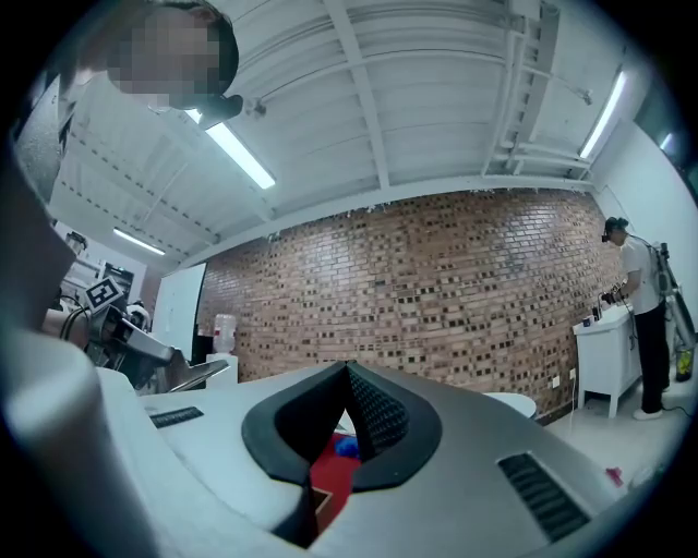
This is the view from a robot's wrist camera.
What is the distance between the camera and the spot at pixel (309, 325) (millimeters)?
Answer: about 1681 mm
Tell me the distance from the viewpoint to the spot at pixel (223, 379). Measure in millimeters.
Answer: about 1460 mm
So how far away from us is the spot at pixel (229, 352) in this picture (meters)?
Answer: about 1.72 m
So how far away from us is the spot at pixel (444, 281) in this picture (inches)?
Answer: about 55 in
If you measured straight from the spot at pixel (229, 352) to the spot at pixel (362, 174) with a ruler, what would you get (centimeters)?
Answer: about 293 cm
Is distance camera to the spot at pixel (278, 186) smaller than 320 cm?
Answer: yes
